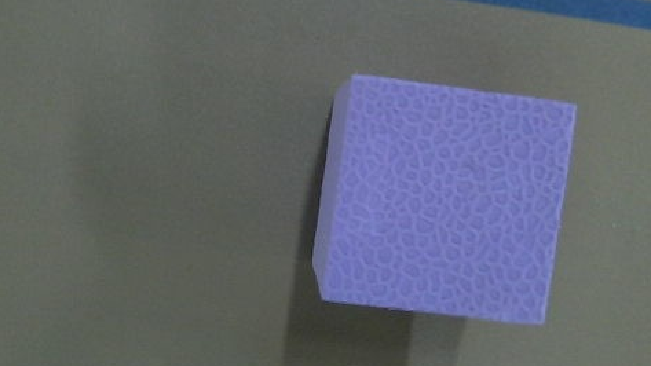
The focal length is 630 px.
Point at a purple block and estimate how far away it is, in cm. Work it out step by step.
Position in the image: (445, 186)
Opposite edges: (427, 311), (457, 89)
Span in pixels = sqrt((457 - 427)^2 + (311 - 89)^2) = 224 px
True span: about 5.9 cm
Depth = focal length * true span / span in pixels = 630 * 5.9 / 224 = 16.6 cm
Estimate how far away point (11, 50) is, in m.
0.219
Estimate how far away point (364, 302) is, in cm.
16.8
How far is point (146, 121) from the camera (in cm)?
22.3
